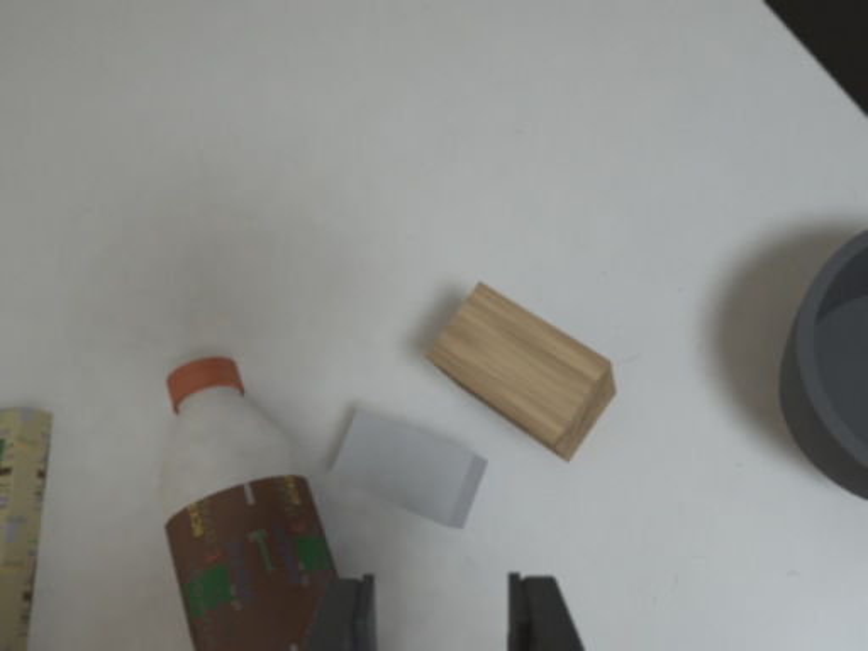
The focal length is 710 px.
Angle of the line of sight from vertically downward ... 24 degrees
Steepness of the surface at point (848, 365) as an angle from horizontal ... 0 degrees
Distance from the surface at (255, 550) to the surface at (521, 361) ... 115 mm
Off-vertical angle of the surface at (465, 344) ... 90 degrees
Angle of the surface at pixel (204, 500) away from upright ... 85 degrees
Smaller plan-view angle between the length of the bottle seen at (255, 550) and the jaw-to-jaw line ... 68 degrees
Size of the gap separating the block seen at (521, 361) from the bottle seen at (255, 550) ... 68 mm
